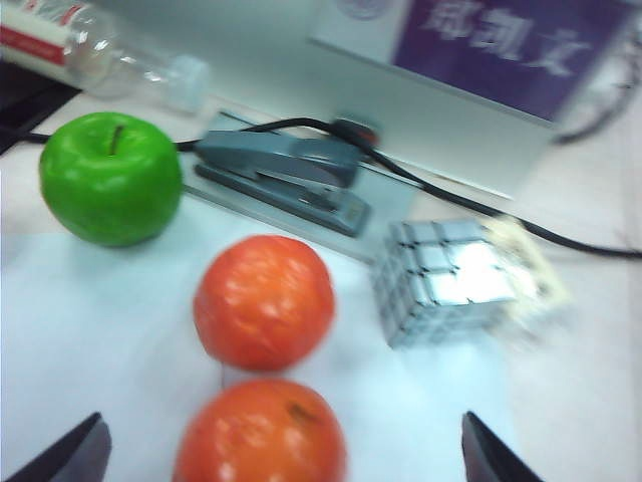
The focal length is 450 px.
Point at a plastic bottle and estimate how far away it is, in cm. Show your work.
Pixel: (67, 40)
Edges: (88, 91), (115, 18)
Size in pixels = sqrt((115 - 88)^2 + (91 - 18)^2) = 78 px
Physical size ≈ 6.0 cm
Distance = focal length * physical size / size in pixels = 450 * 6.0 / 78 = 34.6 cm
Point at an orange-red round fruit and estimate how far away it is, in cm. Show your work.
Pixel: (264, 300)
Edges: (194, 302), (333, 302)
Size in pixels = 333 - 194 = 139 px
Physical size ≈ 7.2 cm
Distance = focal length * physical size / size in pixels = 450 * 7.2 / 139 = 23.3 cm
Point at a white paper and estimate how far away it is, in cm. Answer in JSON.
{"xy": [98, 333], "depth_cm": 26.8}
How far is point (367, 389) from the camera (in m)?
0.271
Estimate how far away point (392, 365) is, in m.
0.282
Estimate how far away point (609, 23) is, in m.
0.253
